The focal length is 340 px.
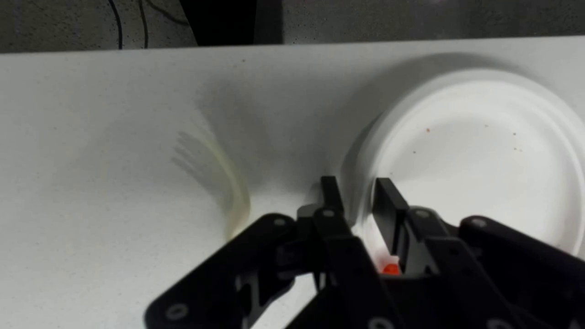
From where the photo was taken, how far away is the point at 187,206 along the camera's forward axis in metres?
0.16

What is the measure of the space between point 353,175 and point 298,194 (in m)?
0.03

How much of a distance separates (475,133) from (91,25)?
3.567ft

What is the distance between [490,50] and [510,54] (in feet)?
0.04

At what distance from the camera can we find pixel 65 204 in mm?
156

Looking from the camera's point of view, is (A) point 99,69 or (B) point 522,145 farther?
(B) point 522,145

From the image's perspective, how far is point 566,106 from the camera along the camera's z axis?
187 mm

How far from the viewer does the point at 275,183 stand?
0.17 m

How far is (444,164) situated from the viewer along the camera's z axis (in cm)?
18.0

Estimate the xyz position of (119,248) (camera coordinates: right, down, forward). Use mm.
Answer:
(-83, 39, 160)

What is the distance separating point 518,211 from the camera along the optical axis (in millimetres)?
190

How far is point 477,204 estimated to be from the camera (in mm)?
186

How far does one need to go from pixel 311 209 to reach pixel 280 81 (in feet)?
0.21

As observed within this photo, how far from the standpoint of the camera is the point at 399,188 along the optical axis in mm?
178

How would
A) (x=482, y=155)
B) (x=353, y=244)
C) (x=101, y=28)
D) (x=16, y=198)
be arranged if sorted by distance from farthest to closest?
(x=101, y=28) > (x=482, y=155) > (x=16, y=198) > (x=353, y=244)

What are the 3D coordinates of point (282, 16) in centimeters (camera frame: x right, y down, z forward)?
(-3.7, -44.7, 100.0)

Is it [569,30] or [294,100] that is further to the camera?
[569,30]

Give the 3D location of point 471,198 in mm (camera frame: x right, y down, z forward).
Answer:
(97, 18, 185)

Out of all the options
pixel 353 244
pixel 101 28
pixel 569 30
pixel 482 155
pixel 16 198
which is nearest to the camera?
pixel 353 244

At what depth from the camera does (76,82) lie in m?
0.15

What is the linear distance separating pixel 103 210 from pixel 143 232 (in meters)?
0.02

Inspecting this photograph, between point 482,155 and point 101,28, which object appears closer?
point 482,155

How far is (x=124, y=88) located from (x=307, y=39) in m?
0.93
